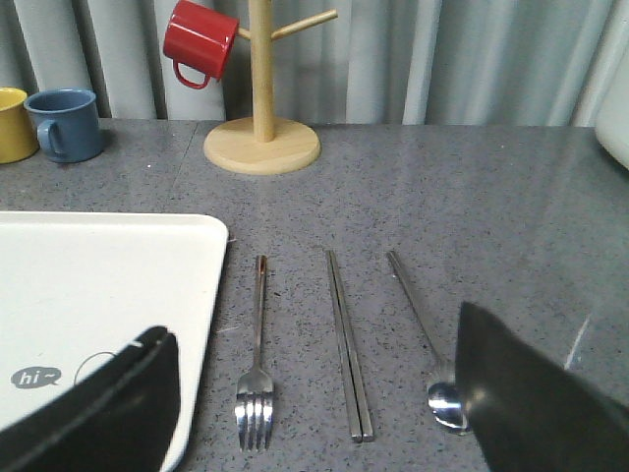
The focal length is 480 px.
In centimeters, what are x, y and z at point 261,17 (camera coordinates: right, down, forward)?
(-5.3, -22.2, 52.2)

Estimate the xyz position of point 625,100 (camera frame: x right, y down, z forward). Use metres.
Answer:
(0.365, -0.144, 0.567)

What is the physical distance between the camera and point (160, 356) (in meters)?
0.103

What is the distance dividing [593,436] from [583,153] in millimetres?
672

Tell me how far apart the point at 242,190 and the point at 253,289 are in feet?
0.524

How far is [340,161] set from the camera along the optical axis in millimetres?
602

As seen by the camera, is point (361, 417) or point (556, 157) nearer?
point (361, 417)

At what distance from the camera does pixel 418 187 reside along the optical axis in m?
0.559

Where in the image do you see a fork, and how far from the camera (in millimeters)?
(257, 369), 341 millimeters

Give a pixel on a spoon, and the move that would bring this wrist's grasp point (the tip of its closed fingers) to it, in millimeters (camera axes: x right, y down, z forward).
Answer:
[446,398], offset (88, 85, 211)

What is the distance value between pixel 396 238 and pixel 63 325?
0.298 m

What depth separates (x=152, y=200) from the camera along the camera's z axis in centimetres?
51.4

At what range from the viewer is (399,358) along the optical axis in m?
0.357

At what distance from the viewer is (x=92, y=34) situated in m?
0.641

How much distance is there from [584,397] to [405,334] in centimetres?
30.5

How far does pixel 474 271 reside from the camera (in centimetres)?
44.0

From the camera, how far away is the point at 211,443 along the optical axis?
0.299m

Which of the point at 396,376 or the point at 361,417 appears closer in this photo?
the point at 361,417

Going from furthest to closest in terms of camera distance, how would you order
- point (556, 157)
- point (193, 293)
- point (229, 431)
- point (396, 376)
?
point (556, 157) > point (193, 293) > point (396, 376) > point (229, 431)
